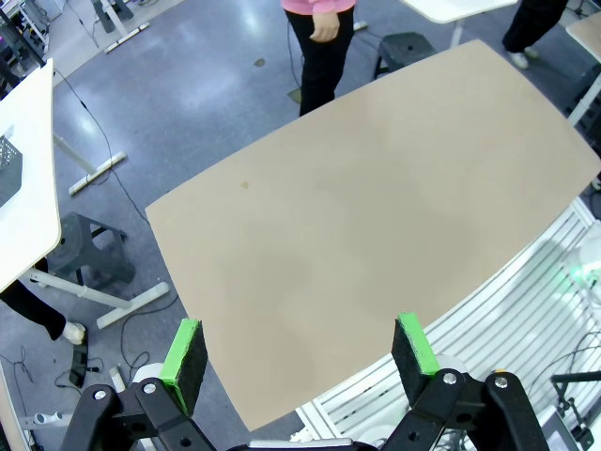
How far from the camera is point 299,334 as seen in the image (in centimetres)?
67.5

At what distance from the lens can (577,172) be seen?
2.365ft

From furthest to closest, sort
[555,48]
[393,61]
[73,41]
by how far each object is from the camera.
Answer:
[73,41] > [555,48] > [393,61]

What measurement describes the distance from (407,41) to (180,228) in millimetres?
1534

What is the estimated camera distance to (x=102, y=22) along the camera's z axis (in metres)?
2.617

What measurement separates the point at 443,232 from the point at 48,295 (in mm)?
2261

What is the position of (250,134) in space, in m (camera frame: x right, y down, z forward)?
(-0.294, -0.582, 1.968)

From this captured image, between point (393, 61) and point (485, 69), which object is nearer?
point (485, 69)

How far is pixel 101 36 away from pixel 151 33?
30.37 inches

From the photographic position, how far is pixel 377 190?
768 mm

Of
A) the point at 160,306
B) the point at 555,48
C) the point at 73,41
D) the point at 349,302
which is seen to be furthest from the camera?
the point at 73,41

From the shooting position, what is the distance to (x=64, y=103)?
94.93 inches

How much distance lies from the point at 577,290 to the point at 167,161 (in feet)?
6.997

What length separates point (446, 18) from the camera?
3.264 ft

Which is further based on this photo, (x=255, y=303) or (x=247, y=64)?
(x=247, y=64)

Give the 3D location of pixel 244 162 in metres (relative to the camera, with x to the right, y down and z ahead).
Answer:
(-0.138, -0.177, 0.839)

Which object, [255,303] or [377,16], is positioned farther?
[377,16]

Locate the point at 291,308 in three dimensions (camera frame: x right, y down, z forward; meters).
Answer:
(-0.016, 0.159, 0.696)

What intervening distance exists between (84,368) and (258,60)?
2289 mm

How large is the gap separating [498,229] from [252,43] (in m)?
2.286

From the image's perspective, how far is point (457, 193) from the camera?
0.742 m

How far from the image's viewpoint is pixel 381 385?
2.424 ft

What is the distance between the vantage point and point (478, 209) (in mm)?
721
